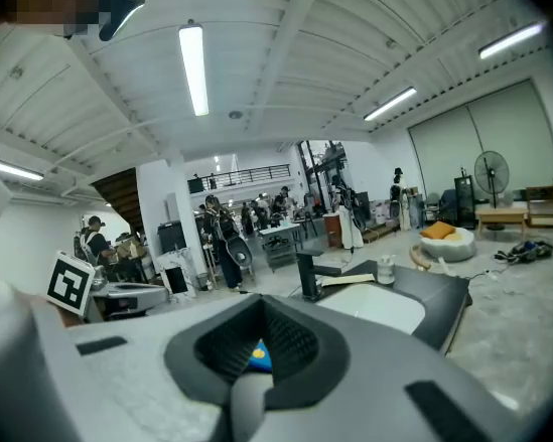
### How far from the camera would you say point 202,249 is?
264.9 centimetres

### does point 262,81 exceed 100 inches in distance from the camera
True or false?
false

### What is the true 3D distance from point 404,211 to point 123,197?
675.9 centimetres

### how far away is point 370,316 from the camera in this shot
38.2 centimetres

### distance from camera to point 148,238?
234.7 centimetres

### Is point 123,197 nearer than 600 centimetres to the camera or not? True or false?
true

